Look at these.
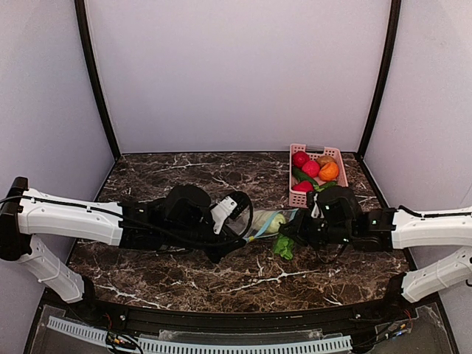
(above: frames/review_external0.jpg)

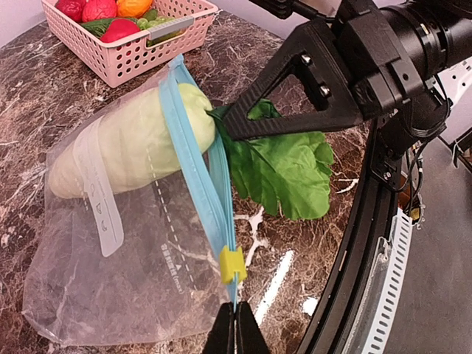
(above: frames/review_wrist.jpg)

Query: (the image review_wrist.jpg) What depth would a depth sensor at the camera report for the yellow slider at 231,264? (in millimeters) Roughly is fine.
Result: 101 mm
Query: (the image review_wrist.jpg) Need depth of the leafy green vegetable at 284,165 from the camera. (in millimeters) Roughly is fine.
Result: 143 mm
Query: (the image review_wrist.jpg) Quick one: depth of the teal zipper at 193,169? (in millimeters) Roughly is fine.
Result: 126 mm
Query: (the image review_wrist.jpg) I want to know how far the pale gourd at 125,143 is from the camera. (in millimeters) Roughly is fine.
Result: 147 mm
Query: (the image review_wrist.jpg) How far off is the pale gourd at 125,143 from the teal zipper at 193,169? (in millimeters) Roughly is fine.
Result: 54 mm
